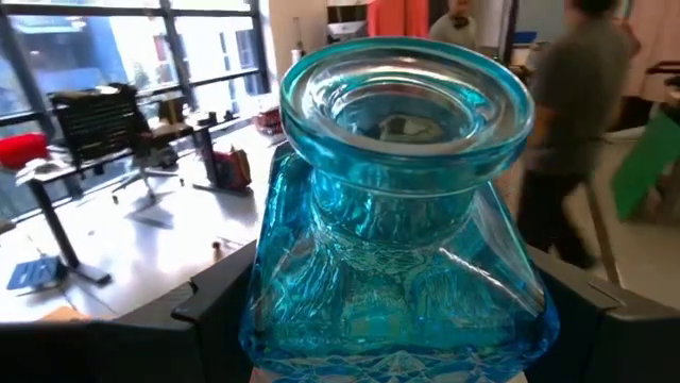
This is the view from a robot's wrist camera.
In this picture, how far from the camera is the big blue vase near (398, 255)? Measure in cm. -> 7.2 cm
